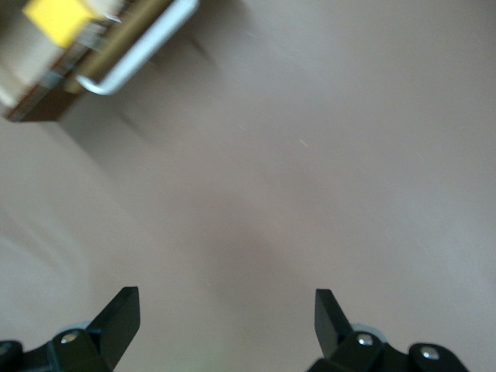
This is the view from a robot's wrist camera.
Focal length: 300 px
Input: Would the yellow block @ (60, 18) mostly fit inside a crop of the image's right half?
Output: no
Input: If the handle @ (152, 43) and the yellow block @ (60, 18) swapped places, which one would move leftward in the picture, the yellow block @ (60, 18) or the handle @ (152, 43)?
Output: the handle
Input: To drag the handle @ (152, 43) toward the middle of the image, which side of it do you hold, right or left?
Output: right
